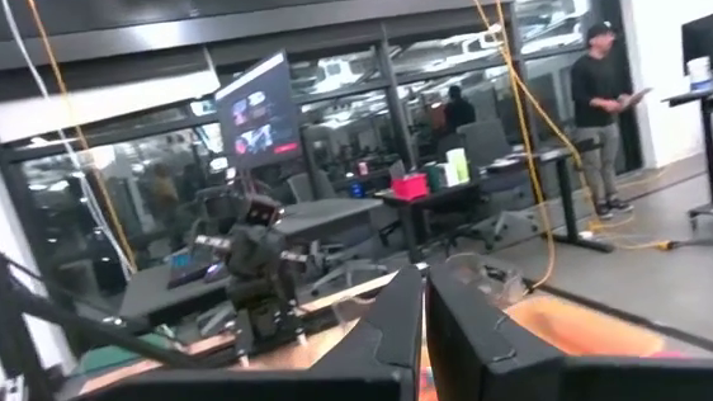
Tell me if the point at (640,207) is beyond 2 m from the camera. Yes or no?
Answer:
Yes.
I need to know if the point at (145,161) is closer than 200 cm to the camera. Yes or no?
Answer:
No.
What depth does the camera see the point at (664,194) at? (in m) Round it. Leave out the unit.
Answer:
3.81
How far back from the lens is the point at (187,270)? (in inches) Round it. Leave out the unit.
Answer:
50
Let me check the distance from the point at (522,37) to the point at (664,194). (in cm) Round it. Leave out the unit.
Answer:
221
